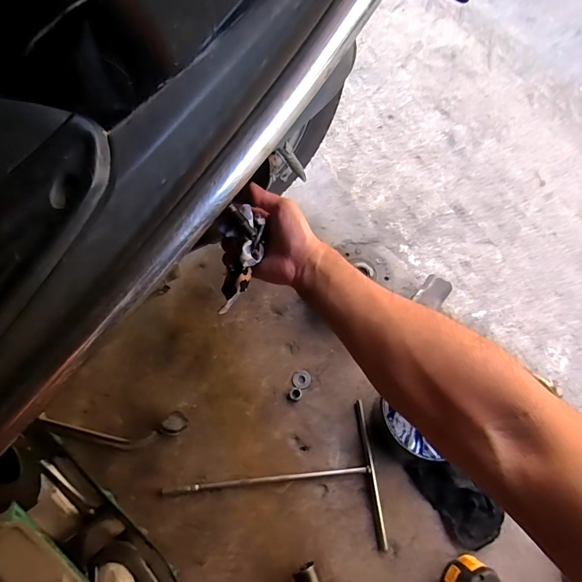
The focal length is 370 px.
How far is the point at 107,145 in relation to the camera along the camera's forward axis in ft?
0.504

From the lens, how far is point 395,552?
50.4cm

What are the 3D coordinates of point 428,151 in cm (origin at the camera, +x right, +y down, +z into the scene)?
(32.1, -32.6, 86.2)

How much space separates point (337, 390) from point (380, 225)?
33.9 cm

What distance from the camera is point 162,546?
50.0 cm

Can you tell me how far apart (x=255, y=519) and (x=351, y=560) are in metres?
0.140

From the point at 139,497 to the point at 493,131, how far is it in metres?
1.086

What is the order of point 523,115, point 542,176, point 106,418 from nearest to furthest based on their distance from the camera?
point 106,418 → point 542,176 → point 523,115

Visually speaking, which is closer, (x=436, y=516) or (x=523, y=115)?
(x=436, y=516)

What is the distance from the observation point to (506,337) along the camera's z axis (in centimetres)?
65.4

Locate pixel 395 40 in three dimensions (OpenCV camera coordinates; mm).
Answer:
(306, -731, 1078)

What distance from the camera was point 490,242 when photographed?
29.39 inches

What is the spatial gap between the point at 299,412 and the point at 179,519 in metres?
0.220

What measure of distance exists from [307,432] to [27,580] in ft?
1.157

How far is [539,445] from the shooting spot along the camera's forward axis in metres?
0.225

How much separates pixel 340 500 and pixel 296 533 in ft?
0.243

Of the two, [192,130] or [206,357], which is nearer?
[192,130]

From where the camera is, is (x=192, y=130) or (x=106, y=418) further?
(x=106, y=418)

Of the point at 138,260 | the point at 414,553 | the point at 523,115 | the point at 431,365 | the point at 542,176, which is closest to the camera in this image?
the point at 138,260

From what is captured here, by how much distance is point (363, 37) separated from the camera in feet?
3.436

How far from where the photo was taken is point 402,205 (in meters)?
0.766

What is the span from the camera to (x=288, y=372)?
0.597m

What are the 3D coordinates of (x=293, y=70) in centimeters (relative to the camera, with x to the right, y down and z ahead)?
(0.2, -11.1, 18.6)
